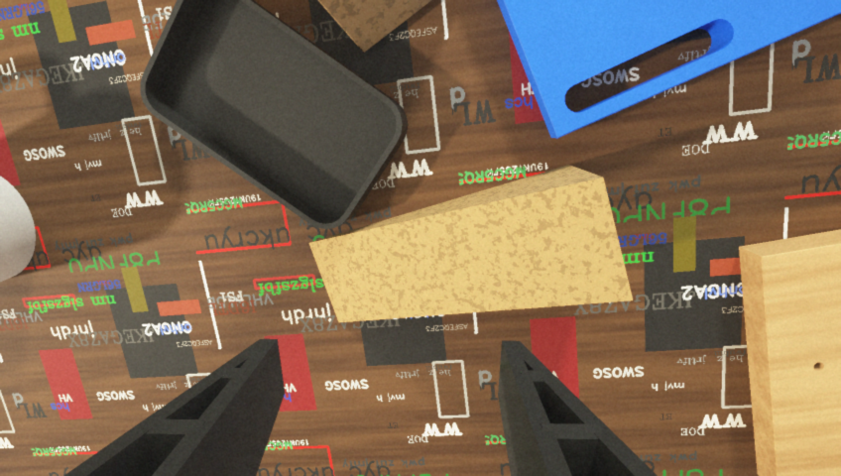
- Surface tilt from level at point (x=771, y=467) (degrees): 89
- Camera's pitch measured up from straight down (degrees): 15
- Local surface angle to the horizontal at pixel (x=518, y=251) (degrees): 24
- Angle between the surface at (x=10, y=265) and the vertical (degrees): 6
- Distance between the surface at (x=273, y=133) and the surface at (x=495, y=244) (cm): 13
